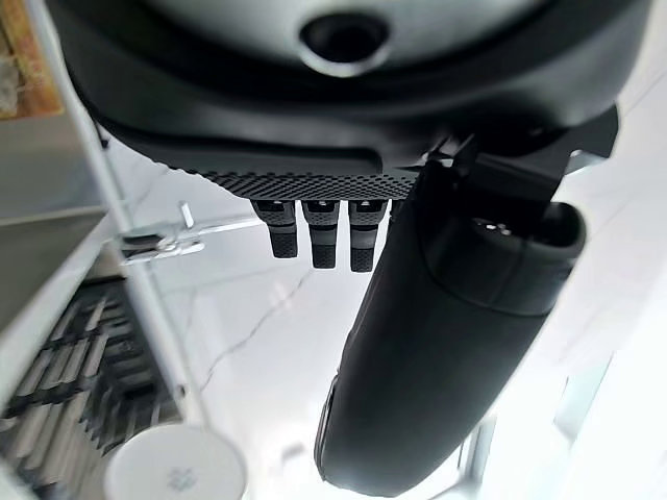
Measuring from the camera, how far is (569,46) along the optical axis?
0.046 m

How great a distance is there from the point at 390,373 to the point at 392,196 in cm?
5.2

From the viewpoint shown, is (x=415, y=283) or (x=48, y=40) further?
(x=48, y=40)

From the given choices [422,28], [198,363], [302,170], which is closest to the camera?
[422,28]

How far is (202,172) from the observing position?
0.251 feet

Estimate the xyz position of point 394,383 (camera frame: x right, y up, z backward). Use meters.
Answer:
(0.011, -0.029, -0.076)

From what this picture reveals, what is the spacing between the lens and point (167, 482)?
0.320 meters

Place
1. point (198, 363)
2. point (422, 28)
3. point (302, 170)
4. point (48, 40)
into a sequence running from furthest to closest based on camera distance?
point (198, 363) > point (48, 40) > point (302, 170) > point (422, 28)

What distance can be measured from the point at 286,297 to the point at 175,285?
0.222 metres

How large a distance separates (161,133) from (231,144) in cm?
1.4

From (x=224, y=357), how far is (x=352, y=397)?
0.699 meters

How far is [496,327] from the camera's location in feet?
0.211

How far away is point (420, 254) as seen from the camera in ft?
0.209

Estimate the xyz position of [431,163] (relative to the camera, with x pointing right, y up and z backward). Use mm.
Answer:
(17, 21, -65)

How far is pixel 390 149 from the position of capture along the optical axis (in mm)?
64

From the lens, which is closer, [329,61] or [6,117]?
[329,61]

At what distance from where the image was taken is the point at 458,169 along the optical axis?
6.0cm

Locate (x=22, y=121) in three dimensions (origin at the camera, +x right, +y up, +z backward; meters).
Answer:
(-0.371, 0.162, -0.354)

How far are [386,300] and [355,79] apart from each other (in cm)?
4.4

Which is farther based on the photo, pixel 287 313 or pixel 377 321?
pixel 287 313

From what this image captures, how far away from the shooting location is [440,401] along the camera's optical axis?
7.5 centimetres

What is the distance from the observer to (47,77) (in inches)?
13.87
